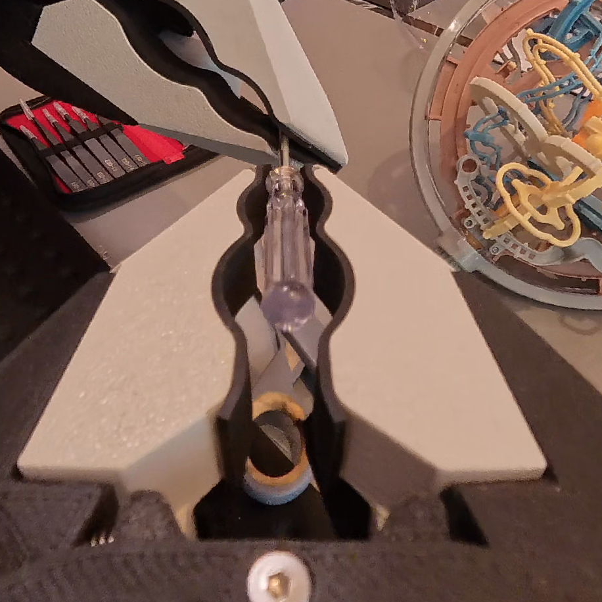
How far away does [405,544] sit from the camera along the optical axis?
0.189ft

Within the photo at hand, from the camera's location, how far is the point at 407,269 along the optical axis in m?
0.10

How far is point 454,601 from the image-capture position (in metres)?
0.05

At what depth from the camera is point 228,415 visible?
0.07 metres

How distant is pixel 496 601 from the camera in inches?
2.13

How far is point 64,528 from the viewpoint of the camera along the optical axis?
0.201 ft

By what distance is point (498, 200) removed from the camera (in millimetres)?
313

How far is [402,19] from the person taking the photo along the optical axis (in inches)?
22.16

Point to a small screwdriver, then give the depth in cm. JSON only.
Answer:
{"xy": [287, 246], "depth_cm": 11.9}

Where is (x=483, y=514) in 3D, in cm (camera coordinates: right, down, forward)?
(2.0, 2.3, 6.5)

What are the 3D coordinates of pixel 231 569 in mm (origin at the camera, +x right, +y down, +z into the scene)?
(-7, 25, 55)
